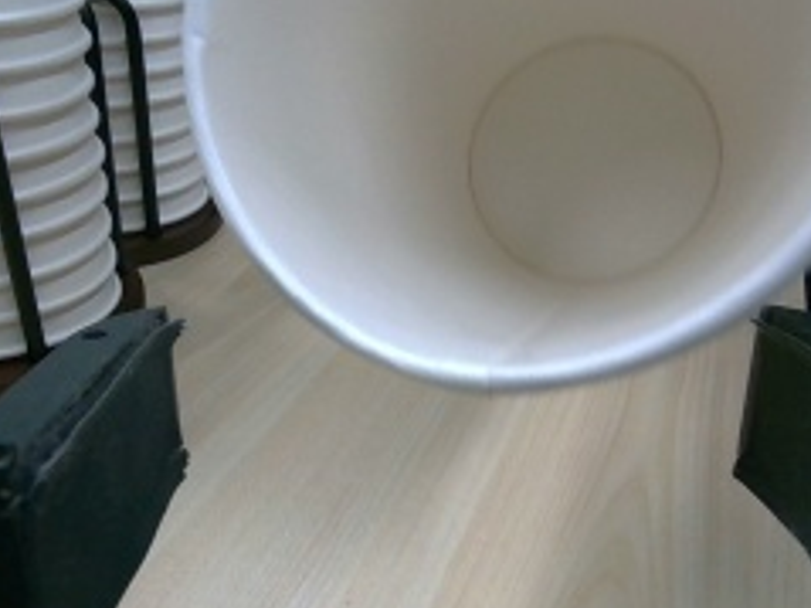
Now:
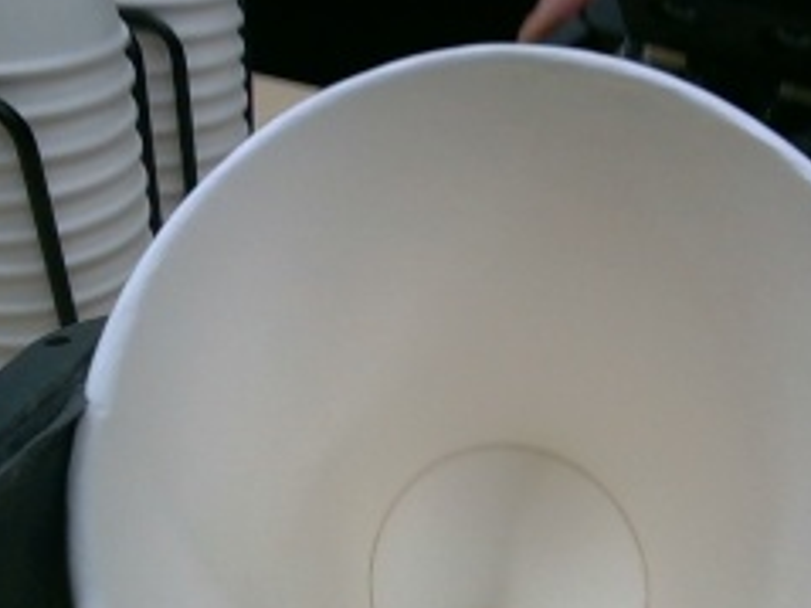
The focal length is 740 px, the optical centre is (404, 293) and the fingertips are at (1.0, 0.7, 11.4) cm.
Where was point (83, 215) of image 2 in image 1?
[39, 183]
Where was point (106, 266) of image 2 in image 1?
[64, 239]
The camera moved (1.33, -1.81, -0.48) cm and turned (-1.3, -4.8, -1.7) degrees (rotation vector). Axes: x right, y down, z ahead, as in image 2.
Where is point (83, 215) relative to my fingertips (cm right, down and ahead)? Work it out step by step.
In image 1: (39, 183)
Lens distortion: small
With the camera's turn undone = (39, 183) rotated by (1.3, 4.8, 1.7) degrees = (115, 161)
Parallax in y = 161 − 215 = -54 px
Pixels from centre = 161 − 293 = -132 px
Depth = (focal length × move down − pixels from centre × move ahead) / parallax = (740 × (-1.81) − (-132) × (-0.48)) / (-54) = (-1339.4 − 63.36) / (-54) = -1402.76 / (-54) = 26.0 cm
Right of the camera = (x − centre x) × depth / focal length = (83 − 404) × 26.0 / 740 = -11.3 cm
Down from the camera = (y − centre y) × depth / focal length = (215 − 293) × 26.0 / 740 = -2.7 cm
From the fingertips = (right, down, depth) − fingertips = (-11.3, -2.7, 26.0) − (1.0, 0.7, 11.4) = (-12.3, -3.4, 14.6) cm
Would closing now pinch that exact spot? no
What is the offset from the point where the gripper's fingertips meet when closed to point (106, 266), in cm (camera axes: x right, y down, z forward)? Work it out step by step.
In image 1: (64, 239)
Lens distortion: small
With the camera's turn undone = (64, 239) rotated by (1.3, 4.8, 1.7) degrees = (138, 215)
Parallax in y = 215 − 266 = -51 px
Pixels from centre = 215 − 293 = -78 px
Depth = (focal length × move down − pixels from centre × move ahead) / parallax = (740 × (-1.81) − (-78) × (-0.48)) / (-51) = (-1339.4 − 37.44) / (-51) = -1376.84 / (-51) = 27.0 cm
Right of the camera = (x − centre x) × depth / focal length = (106 − 404) × 27.0 / 740 = -10.9 cm
Down from the camera = (y − centre y) × depth / focal length = (266 − 293) × 27.0 / 740 = -1.0 cm
From the fingertips = (right, down, depth) − fingertips = (-10.9, -1.0, 27.0) − (1.0, 0.7, 11.4) = (-11.9, -1.7, 15.6) cm
Would closing now pinch that exact spot? no
